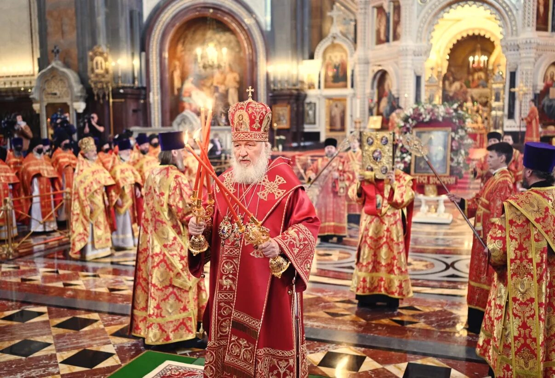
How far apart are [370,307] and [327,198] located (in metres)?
3.90

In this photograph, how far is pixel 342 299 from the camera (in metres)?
6.34

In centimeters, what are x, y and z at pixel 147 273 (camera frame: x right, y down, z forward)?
(-112, 73, 483)

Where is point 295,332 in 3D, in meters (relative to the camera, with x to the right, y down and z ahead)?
(0.10, 0.80, 3.13)

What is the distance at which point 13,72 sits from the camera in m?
20.4

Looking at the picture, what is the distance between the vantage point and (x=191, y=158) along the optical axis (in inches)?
381

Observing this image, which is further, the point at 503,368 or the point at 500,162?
the point at 500,162

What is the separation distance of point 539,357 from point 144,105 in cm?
1830

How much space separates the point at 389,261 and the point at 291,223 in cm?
301

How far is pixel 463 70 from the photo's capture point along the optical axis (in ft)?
72.5

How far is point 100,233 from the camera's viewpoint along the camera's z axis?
28.0 ft

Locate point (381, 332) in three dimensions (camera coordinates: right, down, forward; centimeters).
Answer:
(98, 135, 525)

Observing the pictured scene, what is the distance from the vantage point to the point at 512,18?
17469 millimetres

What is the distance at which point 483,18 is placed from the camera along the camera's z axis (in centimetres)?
2108

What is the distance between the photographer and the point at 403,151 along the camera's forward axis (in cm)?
1090

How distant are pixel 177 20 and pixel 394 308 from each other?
1674 cm

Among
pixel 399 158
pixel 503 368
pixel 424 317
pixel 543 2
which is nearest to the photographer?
pixel 503 368

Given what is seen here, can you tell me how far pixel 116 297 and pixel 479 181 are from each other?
38.1ft

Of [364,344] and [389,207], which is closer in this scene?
[364,344]

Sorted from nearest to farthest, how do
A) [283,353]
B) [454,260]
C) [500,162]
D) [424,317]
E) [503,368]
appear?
[283,353]
[503,368]
[500,162]
[424,317]
[454,260]

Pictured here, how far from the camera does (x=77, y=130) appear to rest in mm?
19453

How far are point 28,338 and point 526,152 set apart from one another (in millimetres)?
4555

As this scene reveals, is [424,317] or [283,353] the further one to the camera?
[424,317]
